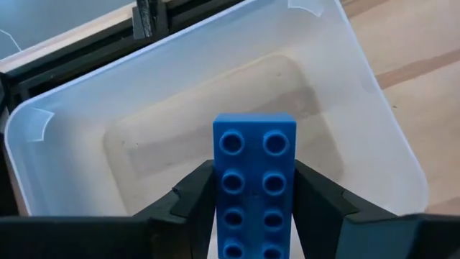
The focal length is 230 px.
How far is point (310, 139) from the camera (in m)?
0.173
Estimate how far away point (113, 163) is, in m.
0.187
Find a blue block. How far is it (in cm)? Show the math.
Location: (253, 180)
Edge pixels: (217, 186), (292, 186)
Size in pixels = 292 - 217 = 75 px
Real size ≈ 2.9 cm
Distance from the camera = focal length · real size / size in pixels = 230 · 2.9 / 75 = 8.9 cm
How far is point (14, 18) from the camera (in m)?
0.208
